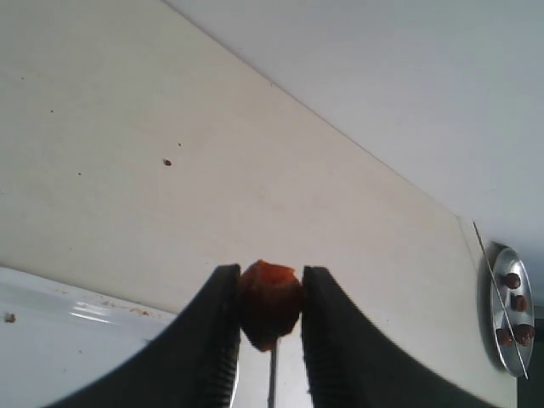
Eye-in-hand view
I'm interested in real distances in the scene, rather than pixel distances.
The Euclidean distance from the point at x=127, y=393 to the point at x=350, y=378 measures 3.4cm.
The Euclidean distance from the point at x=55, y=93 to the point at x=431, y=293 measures 48.2cm.
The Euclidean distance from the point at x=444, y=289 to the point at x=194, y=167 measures 41.7cm.
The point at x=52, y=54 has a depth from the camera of 24.5cm.
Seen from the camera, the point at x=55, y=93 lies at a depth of 24.4cm.
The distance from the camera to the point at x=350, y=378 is 6.6cm.
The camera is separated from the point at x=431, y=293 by 53.8cm.
